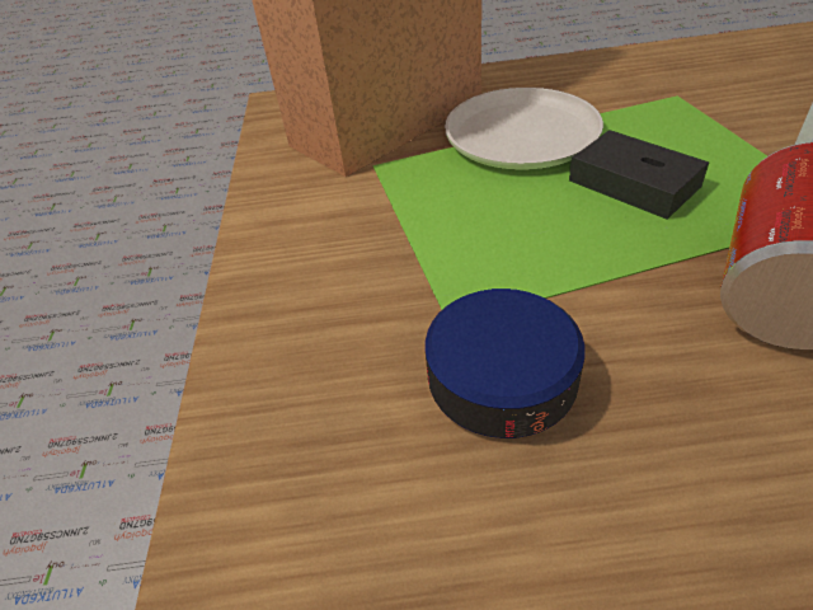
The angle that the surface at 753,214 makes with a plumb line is 32°.
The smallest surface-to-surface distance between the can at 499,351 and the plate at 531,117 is 16.3 cm.
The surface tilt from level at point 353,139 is 90°.
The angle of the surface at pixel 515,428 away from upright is 0°.
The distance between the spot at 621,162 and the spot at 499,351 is 22.2 cm.
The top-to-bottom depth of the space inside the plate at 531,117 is 1.1 cm.
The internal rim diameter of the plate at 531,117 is 13.1 cm.
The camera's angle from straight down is 45°.
